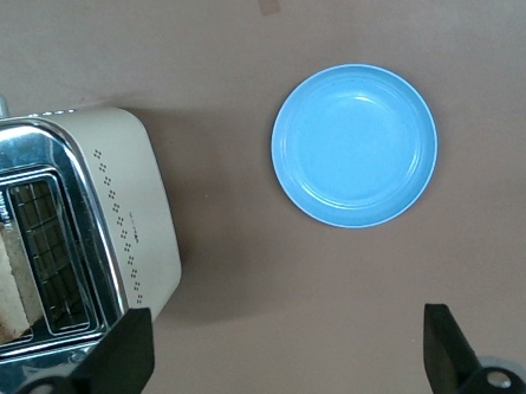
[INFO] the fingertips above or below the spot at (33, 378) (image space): Above
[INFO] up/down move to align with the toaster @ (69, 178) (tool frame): 12 millimetres up
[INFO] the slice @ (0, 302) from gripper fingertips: 331 millimetres
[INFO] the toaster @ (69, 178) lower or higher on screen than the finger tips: Higher
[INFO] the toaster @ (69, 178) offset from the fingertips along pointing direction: 226 millimetres
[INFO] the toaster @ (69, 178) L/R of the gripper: Left
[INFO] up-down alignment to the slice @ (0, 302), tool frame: 86 millimetres down
